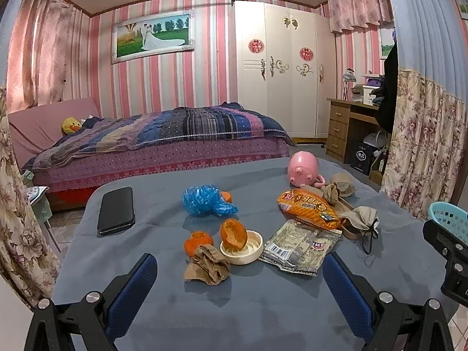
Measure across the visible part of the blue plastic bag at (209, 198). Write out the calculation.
Real size ≈ 5.2 cm
Opposite edges: (209, 213), (210, 184)
Size in pixels = √((210 − 209)² + (213 − 184)²) = 29 px
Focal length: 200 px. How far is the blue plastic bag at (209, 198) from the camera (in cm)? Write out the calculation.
Distance from the camera = focal length × real size ÷ size in pixels = 200 × 5.2 ÷ 29 = 35.9 cm
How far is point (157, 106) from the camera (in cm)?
277.9
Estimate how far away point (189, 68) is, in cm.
261.1
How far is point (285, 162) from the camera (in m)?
0.587
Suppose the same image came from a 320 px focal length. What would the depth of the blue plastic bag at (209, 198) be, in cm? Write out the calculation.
Distance from the camera = focal length × real size ÷ size in pixels = 320 × 5.2 ÷ 29 = 57.4 cm
